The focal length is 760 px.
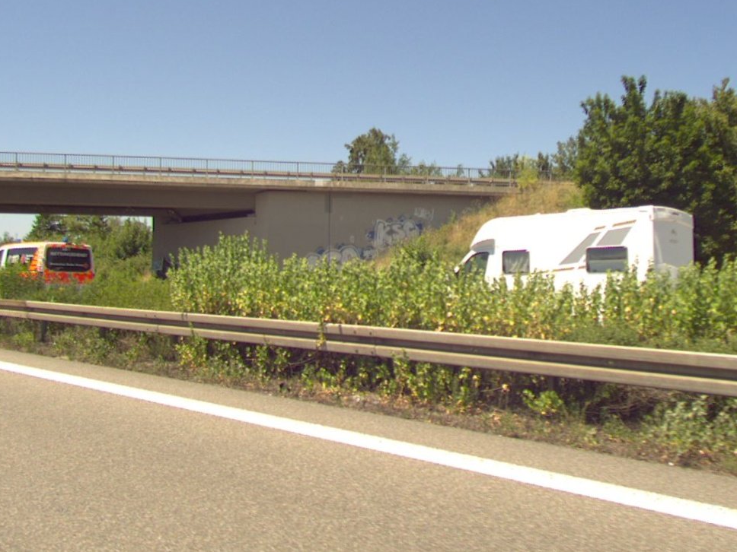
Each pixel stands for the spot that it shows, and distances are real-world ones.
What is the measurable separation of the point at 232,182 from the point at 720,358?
37051 millimetres

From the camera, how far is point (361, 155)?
203 feet

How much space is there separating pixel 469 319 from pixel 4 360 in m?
7.66

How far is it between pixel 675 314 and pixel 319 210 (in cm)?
3669

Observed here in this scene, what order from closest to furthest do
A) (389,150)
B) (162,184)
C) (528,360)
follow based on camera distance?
(528,360) → (162,184) → (389,150)

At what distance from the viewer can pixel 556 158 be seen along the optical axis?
61252mm

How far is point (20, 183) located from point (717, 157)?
36.5 meters

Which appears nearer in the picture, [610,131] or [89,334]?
[89,334]

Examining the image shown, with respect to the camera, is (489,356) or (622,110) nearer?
(489,356)

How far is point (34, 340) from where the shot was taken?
12321 mm

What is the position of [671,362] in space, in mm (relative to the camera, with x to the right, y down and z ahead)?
(2321, 642, 5831)

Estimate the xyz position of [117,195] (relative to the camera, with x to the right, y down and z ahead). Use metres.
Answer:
(-14.12, -4.44, 42.71)

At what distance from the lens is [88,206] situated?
140ft

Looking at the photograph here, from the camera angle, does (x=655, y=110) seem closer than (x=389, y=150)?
Yes

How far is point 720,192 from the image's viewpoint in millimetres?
37432

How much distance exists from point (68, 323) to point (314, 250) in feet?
102

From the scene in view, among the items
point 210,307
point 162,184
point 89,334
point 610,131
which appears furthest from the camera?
point 162,184

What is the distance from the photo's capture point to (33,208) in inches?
1886

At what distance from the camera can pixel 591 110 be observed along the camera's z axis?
38.3 m

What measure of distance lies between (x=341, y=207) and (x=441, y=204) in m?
5.82

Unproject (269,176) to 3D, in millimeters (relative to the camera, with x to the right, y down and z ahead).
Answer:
(-5646, -5524, 43057)

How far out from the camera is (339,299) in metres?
8.35

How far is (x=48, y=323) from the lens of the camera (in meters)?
12.7
